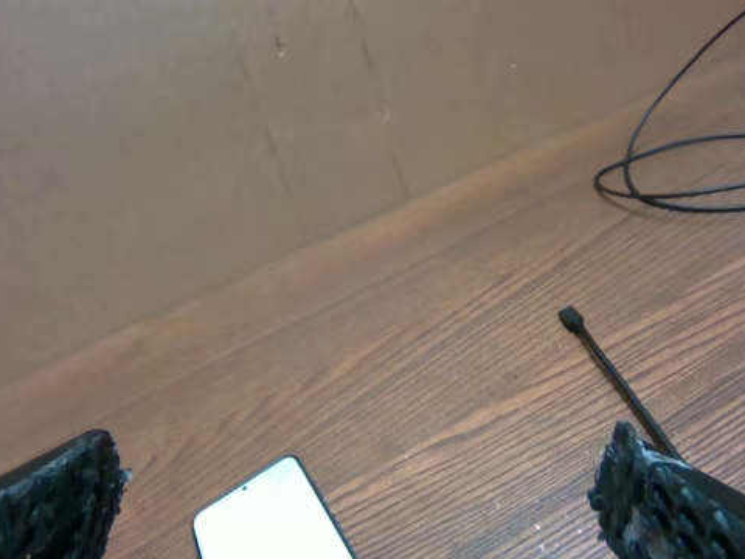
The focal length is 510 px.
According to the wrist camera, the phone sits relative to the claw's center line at 0.182 m down.
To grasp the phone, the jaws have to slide left.
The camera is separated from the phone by 0.292 m.
